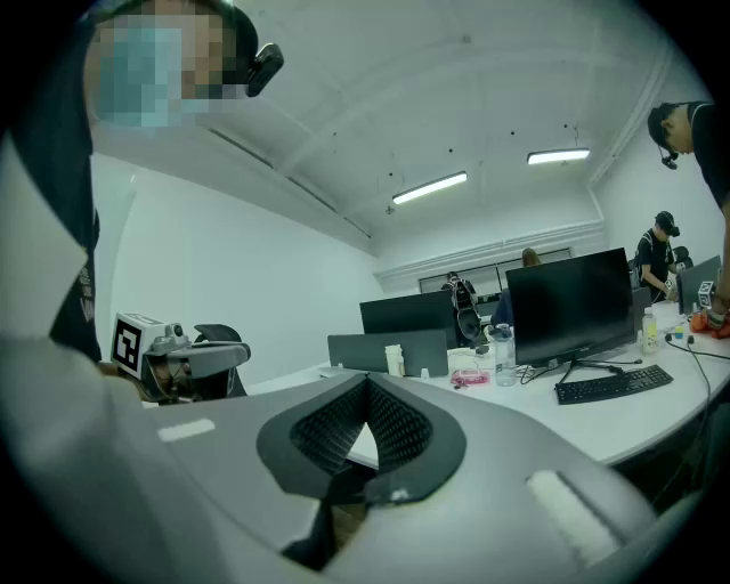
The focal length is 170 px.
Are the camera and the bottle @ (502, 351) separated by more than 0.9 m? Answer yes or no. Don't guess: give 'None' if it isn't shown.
No
